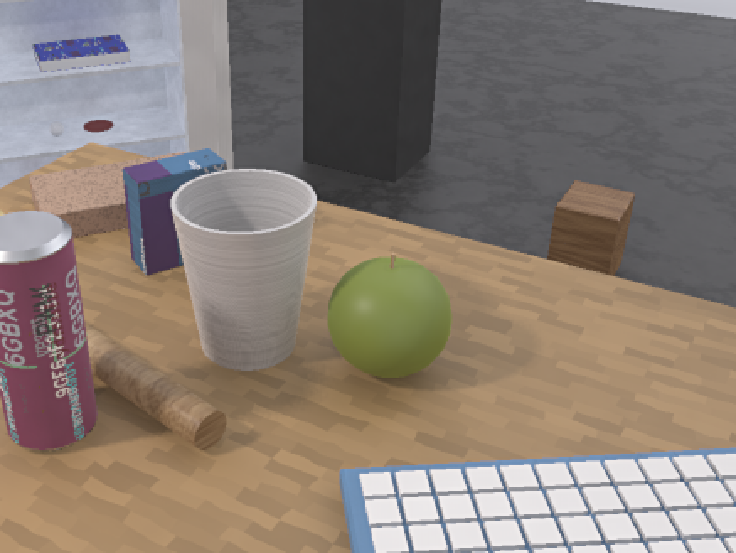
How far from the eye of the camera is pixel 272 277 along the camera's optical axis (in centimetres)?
54.9

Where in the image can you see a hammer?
(103,353)

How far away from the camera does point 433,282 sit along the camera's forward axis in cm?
57.0

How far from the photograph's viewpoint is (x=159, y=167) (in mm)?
666

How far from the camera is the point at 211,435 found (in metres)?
0.522

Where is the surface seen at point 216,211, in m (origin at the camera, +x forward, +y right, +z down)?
(0.601, -0.101, -0.043)

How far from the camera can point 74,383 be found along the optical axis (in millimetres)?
501

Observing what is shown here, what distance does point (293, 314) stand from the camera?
0.586 m

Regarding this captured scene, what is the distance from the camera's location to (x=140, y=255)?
0.683m

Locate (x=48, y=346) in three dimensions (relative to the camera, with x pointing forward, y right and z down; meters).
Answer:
(0.477, -0.172, 0.038)

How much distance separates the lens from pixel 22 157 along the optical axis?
244.8 centimetres

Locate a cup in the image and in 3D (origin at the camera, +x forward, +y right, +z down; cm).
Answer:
[245,267], at (53.8, -7.3, -0.6)

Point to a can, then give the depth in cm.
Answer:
(36, 327), 46.9 cm
